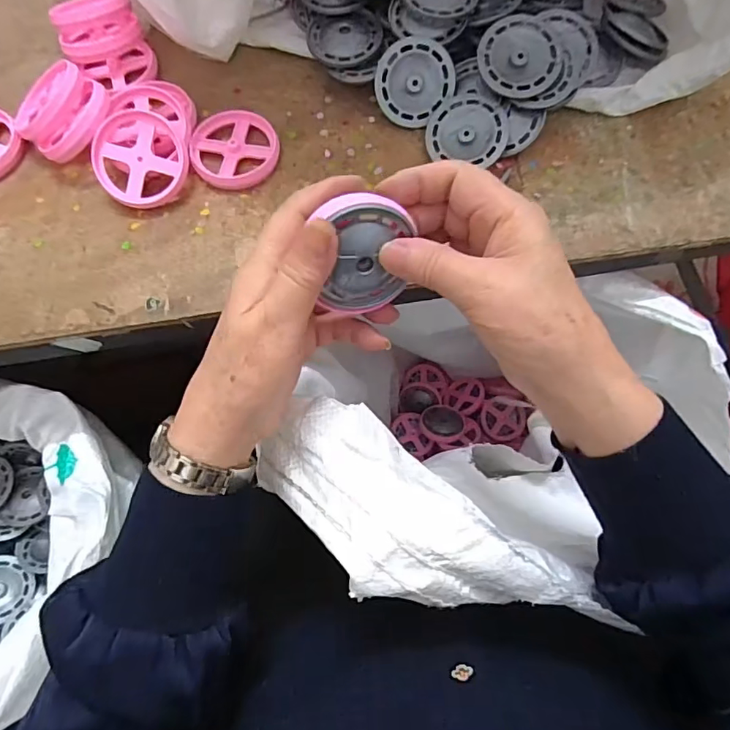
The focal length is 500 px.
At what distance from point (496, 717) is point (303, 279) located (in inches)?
9.38

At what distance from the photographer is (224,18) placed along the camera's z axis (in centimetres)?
36.2

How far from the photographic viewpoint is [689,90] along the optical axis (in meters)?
0.381

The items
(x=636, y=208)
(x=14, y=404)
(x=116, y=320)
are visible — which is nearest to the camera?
(x=116, y=320)

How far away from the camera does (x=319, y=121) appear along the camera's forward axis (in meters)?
0.395

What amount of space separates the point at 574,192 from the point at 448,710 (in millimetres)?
342

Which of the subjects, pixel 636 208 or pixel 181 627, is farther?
pixel 636 208

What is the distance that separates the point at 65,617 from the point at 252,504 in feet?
0.392

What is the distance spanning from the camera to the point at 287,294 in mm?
232

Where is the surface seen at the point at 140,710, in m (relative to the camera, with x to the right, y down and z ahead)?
(-0.106, 0.164, 0.232)

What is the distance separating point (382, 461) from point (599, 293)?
0.792 ft

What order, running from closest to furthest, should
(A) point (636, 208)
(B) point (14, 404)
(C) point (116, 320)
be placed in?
1. (C) point (116, 320)
2. (A) point (636, 208)
3. (B) point (14, 404)

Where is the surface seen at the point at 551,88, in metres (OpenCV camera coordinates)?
(0.132, -0.196, 0.365)

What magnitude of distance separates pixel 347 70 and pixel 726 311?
1093 mm

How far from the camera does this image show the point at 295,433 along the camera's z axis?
0.973 ft

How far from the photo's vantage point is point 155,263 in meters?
0.348

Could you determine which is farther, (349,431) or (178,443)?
(349,431)

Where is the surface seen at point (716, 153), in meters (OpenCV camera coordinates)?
(0.262, -0.157, 0.385)

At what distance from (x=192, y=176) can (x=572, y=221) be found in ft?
0.910

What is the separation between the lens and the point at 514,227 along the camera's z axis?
0.771 feet

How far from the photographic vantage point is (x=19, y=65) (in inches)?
16.71

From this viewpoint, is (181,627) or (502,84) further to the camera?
(502,84)

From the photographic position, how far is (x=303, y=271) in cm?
23.2
